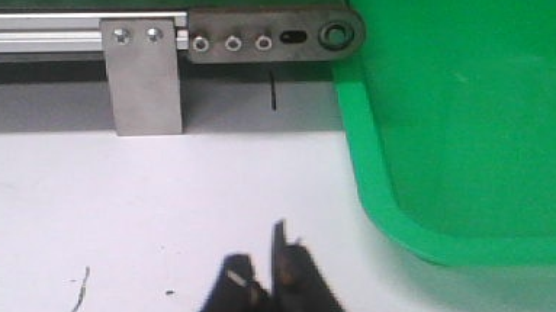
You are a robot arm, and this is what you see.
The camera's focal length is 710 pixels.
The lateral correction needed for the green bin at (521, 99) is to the right.
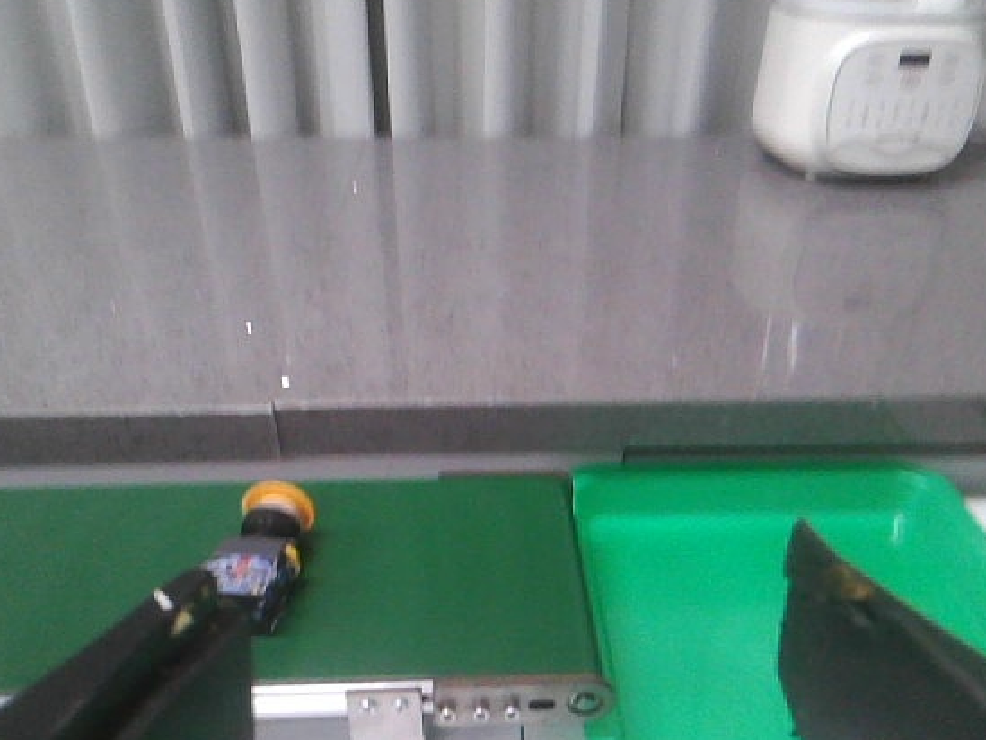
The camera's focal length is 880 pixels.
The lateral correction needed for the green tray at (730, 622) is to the right.
